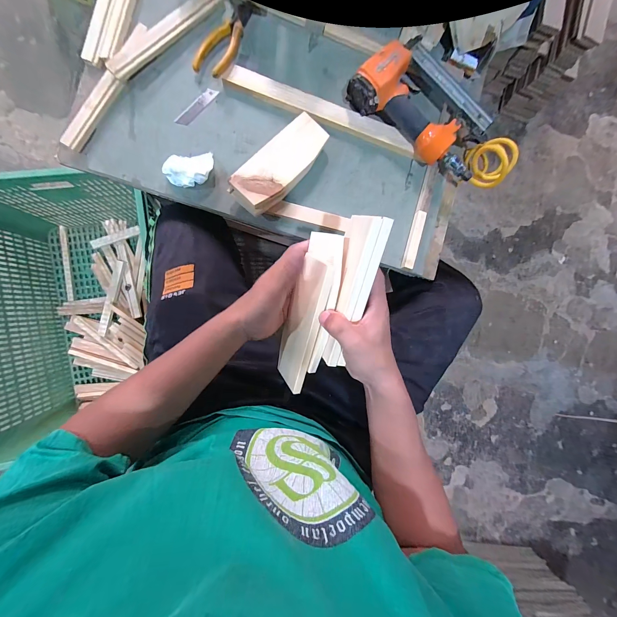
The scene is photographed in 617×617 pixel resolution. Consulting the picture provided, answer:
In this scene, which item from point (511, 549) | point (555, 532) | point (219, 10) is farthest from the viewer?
point (555, 532)

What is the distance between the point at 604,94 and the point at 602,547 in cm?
193.5

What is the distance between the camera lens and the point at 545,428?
1082 millimetres

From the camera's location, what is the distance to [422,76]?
1.620 feet

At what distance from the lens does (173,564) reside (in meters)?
0.171

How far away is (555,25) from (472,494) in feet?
5.289

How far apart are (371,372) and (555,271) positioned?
1.254 meters

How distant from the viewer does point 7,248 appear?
27.22 inches

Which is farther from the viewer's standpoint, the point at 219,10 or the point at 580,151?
the point at 580,151

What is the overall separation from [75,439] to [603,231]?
1.809 m

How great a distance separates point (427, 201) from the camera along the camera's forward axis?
499mm

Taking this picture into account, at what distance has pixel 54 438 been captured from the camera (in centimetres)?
27.6

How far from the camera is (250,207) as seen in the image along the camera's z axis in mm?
442

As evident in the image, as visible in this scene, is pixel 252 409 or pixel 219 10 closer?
pixel 252 409

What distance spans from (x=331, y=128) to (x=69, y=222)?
82.1 centimetres

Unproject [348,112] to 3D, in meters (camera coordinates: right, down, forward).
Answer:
(0.071, -0.346, 0.480)

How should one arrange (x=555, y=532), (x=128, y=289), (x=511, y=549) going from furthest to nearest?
(x=555, y=532)
(x=511, y=549)
(x=128, y=289)

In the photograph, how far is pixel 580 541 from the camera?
1.105 meters

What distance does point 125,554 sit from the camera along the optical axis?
17.3cm

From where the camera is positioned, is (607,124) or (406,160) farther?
(607,124)

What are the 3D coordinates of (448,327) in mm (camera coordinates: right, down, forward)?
(249, 34, 482)

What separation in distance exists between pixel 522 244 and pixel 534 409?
2.172ft

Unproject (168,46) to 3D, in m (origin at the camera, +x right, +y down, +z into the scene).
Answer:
(-0.227, -0.425, 0.441)
